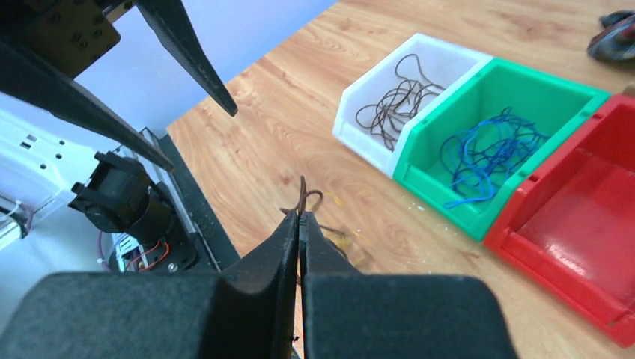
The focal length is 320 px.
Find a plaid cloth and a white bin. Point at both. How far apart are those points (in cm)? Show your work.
Plaid cloth: pixel (612, 46), depth ≈ 37.9 cm
White bin: pixel (451, 63), depth ≈ 42.4 cm
Difference across the image ≈ 17.2 cm
Depth difference = 42.4 - 37.9 = 4.5 cm
Distance = √(difference across the image² + depth difference²) = √(17.2² + 4.5²) = 17.8 cm
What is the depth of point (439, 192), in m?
0.34
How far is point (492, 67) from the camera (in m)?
0.37
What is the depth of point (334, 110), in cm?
53.9
